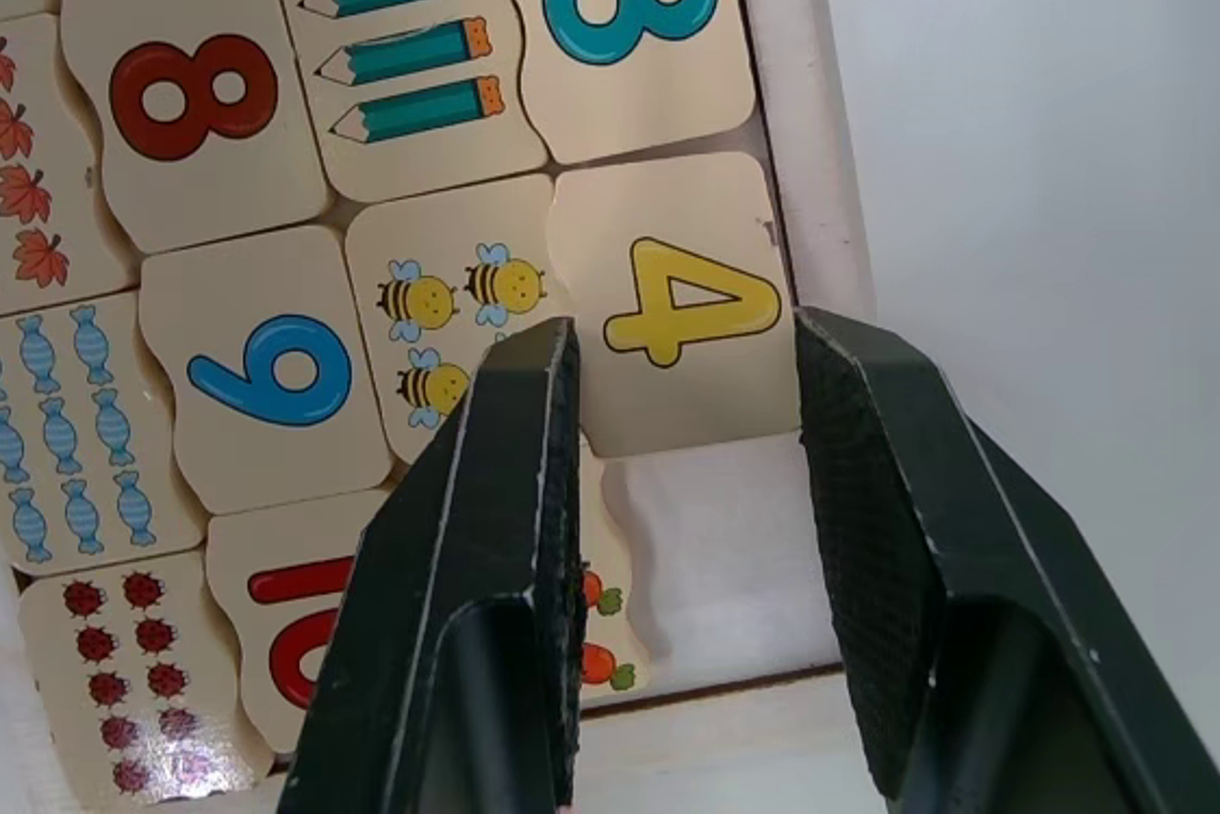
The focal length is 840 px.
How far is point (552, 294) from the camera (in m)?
0.107
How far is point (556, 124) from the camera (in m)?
0.104
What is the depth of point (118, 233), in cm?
10.8
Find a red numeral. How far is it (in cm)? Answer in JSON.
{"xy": [153, 64], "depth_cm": 10.4}
